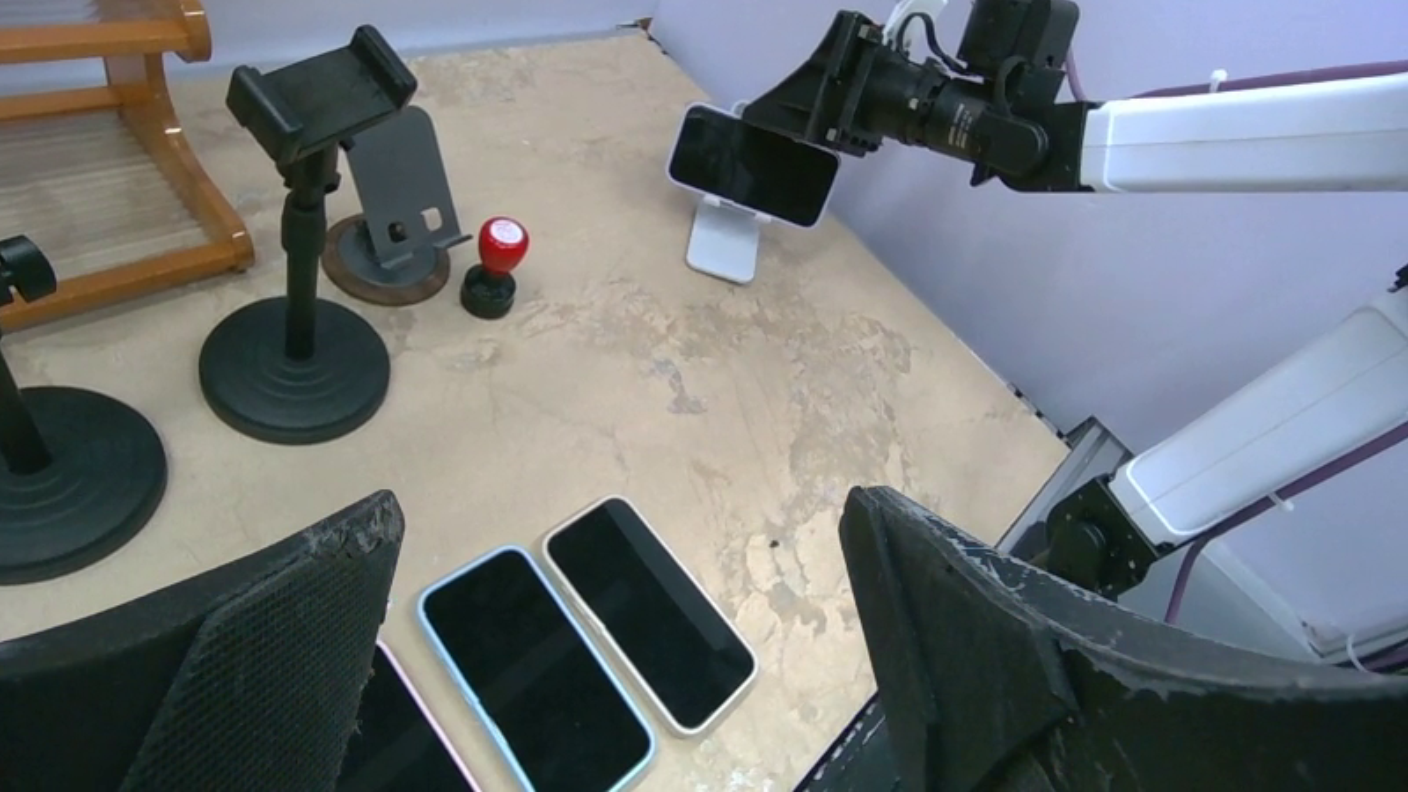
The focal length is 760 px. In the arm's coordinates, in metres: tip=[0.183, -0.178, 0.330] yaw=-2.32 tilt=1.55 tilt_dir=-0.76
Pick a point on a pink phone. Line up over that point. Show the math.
Pink phone: pixel (398, 755)
Going straight down, the gripper lands: below the image
Offset right in the image ≈ -0.021 m
Offset up in the image ≈ 0.026 m
Image right, in the arm's axes = (cos(yaw), sin(yaw)) = (cos(-2.32), sin(-2.32)) = (-0.681, -0.732)
Image up, in the arm's axes = (-sin(yaw), cos(yaw)) = (0.732, -0.681)
Move = offset right × image right + offset up × image up = -0.021 × (-0.681, -0.732) + 0.026 × (0.732, -0.681) = (0.033, -0.002) m
Target = tip + move = (0.183, -0.178) + (0.033, -0.002) = (0.216, -0.180) m
Length of the move = √(0.033² + (-0.002)²) = 0.033 m
Lined up before moving (within 0.02 m)? 0.033 ≥ 0.02, so no
